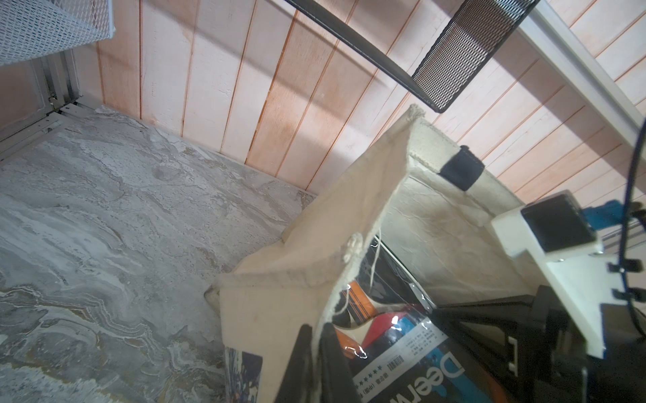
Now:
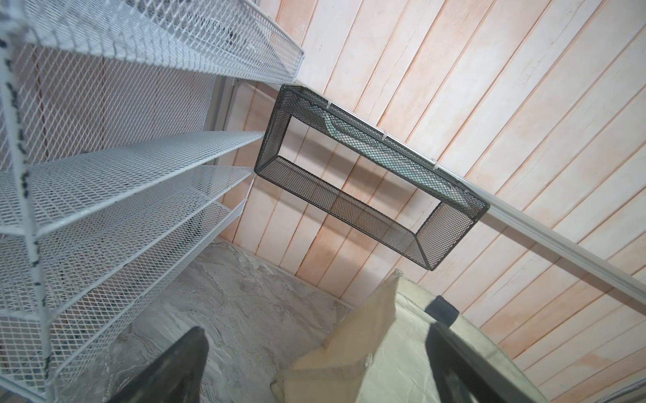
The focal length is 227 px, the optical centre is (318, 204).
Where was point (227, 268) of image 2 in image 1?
[129, 149]
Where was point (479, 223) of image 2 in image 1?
[494, 61]
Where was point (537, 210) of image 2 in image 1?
[581, 34]
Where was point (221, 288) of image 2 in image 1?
[118, 175]
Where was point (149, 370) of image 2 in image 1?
on the gripper
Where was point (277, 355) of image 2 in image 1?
[219, 256]
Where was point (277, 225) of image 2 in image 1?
[204, 83]
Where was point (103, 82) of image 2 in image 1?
out of view
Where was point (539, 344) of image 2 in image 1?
hidden
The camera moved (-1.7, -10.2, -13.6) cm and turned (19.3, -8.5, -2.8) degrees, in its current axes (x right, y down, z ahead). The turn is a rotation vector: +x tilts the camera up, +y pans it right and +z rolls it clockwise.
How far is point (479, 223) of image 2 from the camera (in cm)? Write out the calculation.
Match in image 1: (494, 61)
Lens distortion: small, but non-square pixels can throw off triangulation
Depth by eye ~ 48.0 cm
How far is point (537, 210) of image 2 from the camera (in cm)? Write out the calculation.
Match in image 1: (581, 34)
Lens distortion: small, but non-square pixels can throw off triangulation
Depth by eye ~ 43.5 cm
